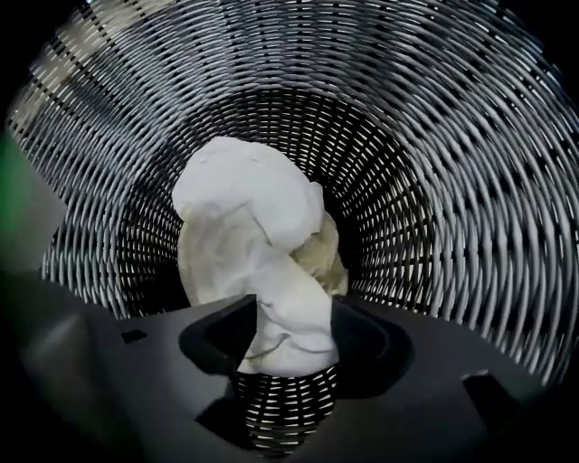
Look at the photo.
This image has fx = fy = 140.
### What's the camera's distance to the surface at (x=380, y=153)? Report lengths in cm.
It's about 12.2 cm away.

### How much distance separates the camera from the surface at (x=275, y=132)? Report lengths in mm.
Maybe 182 mm.

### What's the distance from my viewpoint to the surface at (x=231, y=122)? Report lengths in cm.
15.4 cm from the camera.

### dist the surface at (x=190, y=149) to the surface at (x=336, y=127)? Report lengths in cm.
Roughly 19.8 cm in a straight line.

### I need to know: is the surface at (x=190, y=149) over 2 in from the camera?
yes

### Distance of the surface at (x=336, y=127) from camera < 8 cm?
no

